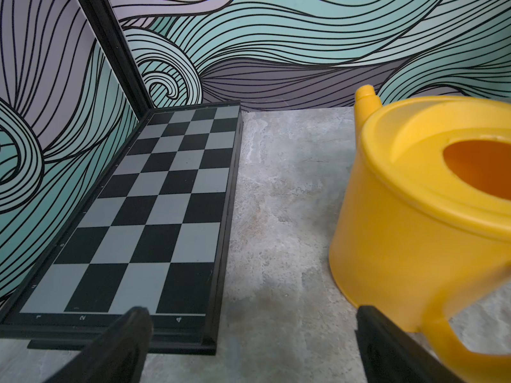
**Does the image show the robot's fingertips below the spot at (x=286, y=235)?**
Yes.

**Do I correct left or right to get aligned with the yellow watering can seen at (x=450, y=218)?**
Right!

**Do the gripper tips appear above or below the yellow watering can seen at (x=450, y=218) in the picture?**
The gripper tips appear below the yellow watering can seen at (x=450, y=218) in the picture.

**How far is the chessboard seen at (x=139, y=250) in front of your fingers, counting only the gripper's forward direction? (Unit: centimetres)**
Close to 8.0 centimetres.

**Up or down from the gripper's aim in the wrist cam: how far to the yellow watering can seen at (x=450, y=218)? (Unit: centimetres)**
That's 4.4 centimetres up, gripper frame.

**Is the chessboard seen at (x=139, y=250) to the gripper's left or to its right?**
Left, that's it.

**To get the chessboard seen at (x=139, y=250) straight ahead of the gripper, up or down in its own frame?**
It's down.

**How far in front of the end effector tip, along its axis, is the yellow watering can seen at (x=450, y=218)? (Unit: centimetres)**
0.6 centimetres forward.

